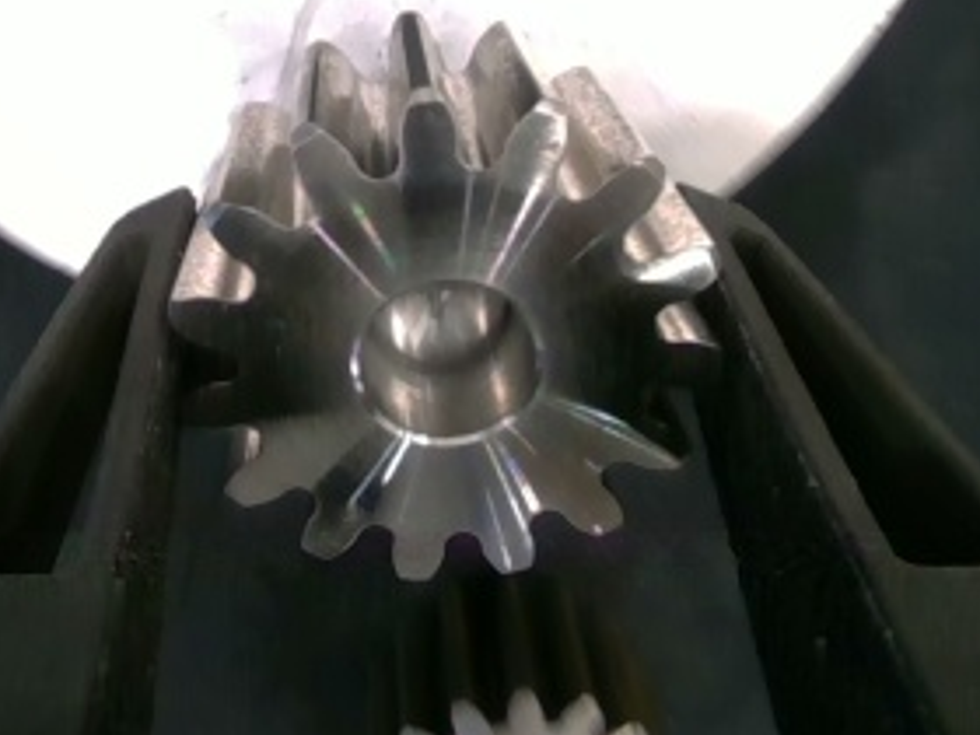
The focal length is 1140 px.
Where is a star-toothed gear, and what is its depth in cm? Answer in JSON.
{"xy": [453, 260], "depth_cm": 9.8}
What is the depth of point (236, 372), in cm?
10.2
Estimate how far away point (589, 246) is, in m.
0.097
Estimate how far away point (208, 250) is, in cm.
10.0
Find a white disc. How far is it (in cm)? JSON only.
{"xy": [33, 29], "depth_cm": 13.4}
